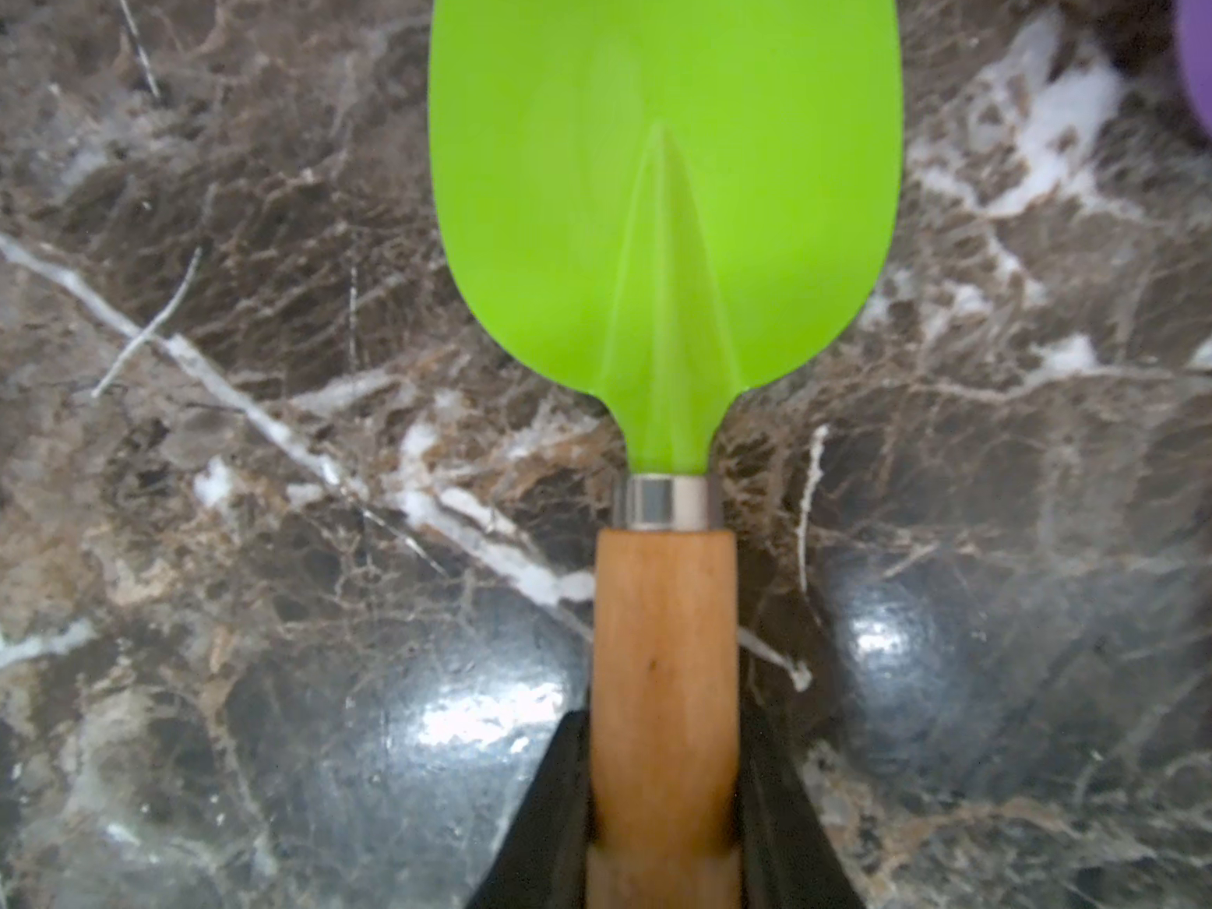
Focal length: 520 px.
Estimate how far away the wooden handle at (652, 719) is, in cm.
7.4
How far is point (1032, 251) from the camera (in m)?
0.086
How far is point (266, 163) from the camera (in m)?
0.095
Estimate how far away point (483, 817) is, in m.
0.104
